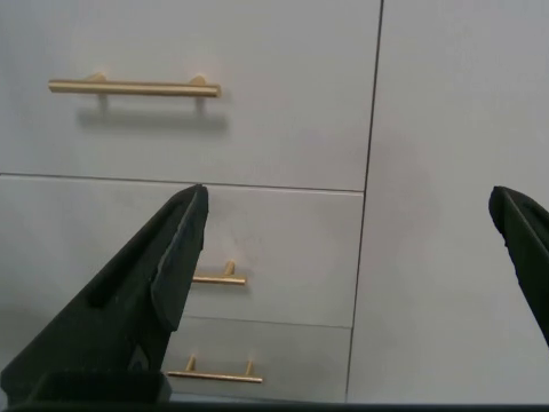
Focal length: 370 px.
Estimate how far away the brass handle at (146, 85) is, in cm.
29.5
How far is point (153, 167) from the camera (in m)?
0.364
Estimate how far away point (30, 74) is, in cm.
31.5
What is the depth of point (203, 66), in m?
0.299
